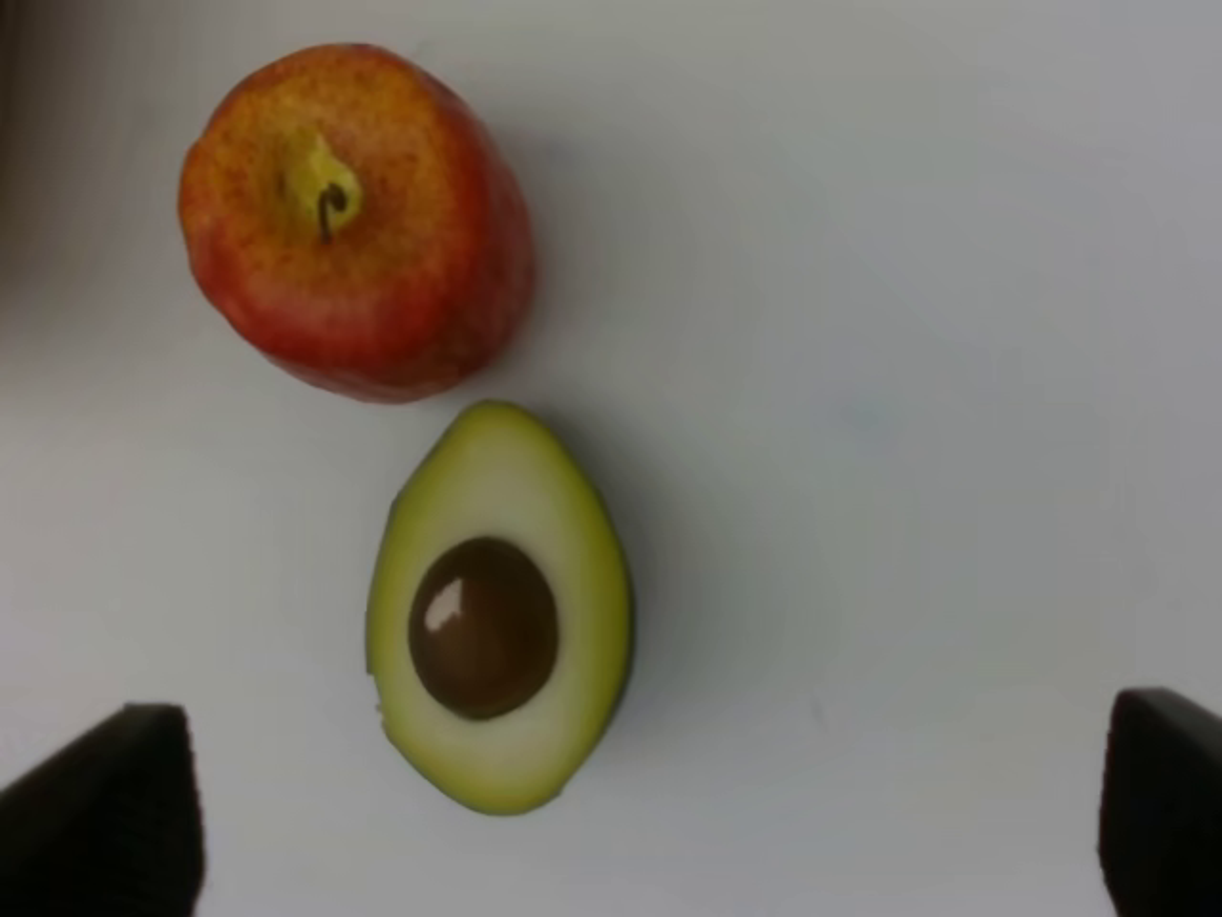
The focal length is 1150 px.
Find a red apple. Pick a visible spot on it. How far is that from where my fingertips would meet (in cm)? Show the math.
Where the fingertips would meet: pixel (652, 762), depth ≈ 12.0 cm
Red apple: pixel (358, 218), depth ≈ 24.7 cm
Forward = object depth − fingertip depth = 24.7 − 12.0 = 12.7 cm
Right of the fingertips ≈ -5.8 cm
Down from the fingertips ≈ -8.4 cm
Distance = √(forward² + right² + down²) = √(12.7² + (-5.8)² + (-8.4)²) = 16.3 cm
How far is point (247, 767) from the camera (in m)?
0.30
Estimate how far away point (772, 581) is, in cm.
29.8
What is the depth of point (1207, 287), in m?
0.30
